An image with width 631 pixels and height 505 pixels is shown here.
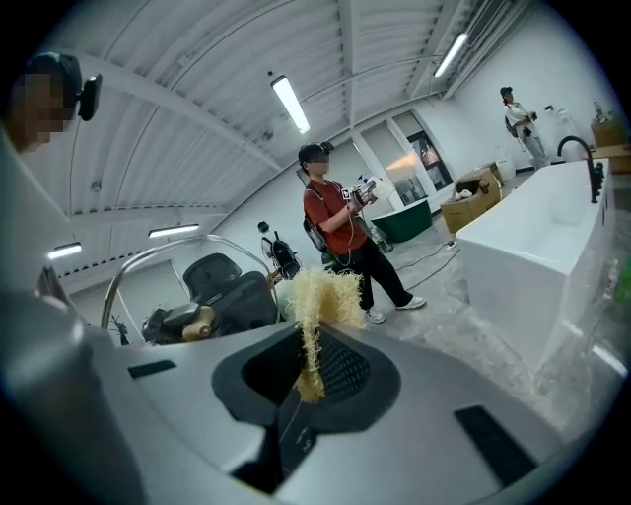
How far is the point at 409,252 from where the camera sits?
84.87 inches

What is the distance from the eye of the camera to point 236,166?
2.461m

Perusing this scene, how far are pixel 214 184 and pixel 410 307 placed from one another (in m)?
3.695

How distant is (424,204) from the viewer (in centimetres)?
242.6

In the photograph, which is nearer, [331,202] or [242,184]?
[331,202]

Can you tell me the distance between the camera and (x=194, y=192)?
2.348m

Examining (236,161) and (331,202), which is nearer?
(331,202)

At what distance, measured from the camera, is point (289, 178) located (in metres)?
3.419

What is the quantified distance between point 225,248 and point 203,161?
276.8cm

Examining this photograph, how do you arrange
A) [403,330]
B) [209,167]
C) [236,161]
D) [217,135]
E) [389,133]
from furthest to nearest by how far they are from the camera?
1. [389,133]
2. [236,161]
3. [209,167]
4. [217,135]
5. [403,330]

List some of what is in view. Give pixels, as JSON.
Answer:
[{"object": "ribbed white ceiling", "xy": [198, 89]}]

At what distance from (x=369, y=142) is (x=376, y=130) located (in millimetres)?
385

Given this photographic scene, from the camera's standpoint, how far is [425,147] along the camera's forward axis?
2776 mm

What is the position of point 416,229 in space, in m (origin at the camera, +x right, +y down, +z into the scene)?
(1.981, -0.377, 2.537)

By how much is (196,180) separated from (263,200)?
171.7 centimetres

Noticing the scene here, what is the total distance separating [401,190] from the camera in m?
3.077

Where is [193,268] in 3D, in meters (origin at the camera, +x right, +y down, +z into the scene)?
(-0.628, 0.105, 0.650)

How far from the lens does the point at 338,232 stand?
1065 mm
